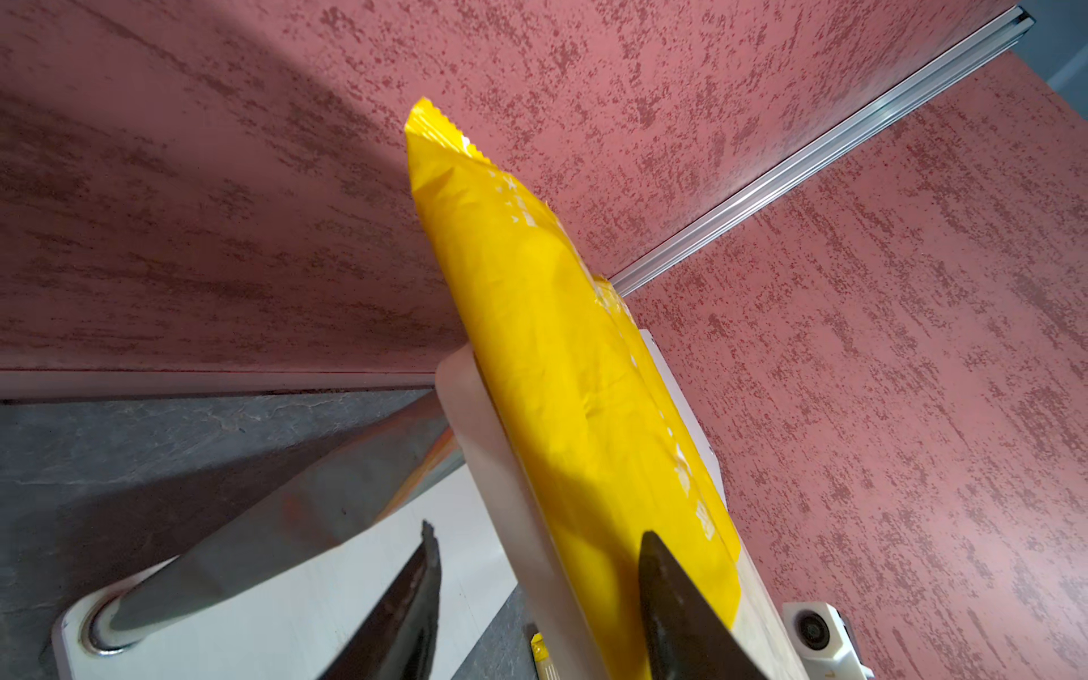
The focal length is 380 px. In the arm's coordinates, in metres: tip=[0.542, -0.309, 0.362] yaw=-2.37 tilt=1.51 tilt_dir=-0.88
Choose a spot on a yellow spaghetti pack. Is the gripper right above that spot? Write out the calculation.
Yellow spaghetti pack: pixel (602, 445)
Going straight down, the gripper lands at: (536, 559)
Error right in the picture ≈ -0.004 m
Error up in the picture ≈ 0.018 m
Picture right, in the arm's axes = (cos(yaw), sin(yaw)) = (cos(-2.37), sin(-2.37)) = (-0.717, -0.697)
Picture up, in the arm's axes = (-sin(yaw), cos(yaw)) = (0.697, -0.717)
Move = error right × picture right + error up × picture up = -0.004 × (-0.717, -0.697) + 0.018 × (0.697, -0.717) = (0.015, -0.010) m
New position = tip + move = (0.542, -0.309) + (0.015, -0.010) = (0.557, -0.319) m
Distance to move = √(0.015² + (-0.010)²) = 0.018 m
Lined up (within 0.02 m)? 0.018 < 0.02, so yes
